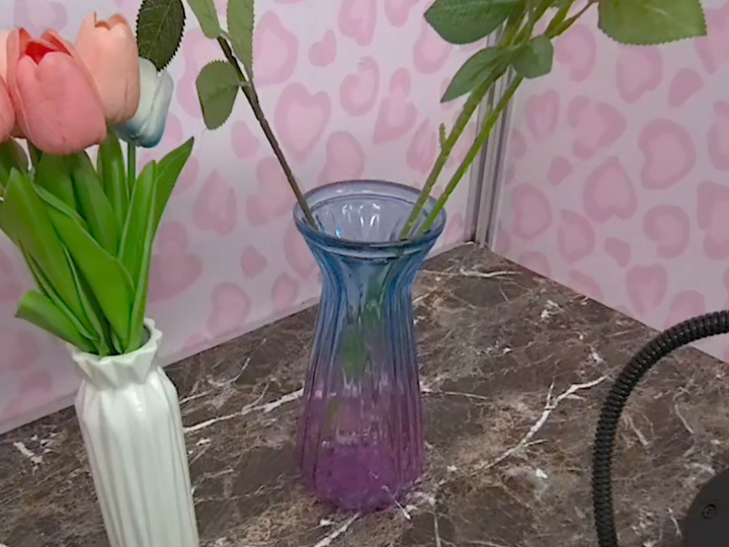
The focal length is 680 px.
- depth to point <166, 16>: 393 mm
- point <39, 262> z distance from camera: 330 mm
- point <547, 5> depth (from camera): 311 mm
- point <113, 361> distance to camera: 373 mm
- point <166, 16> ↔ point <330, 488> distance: 318 mm
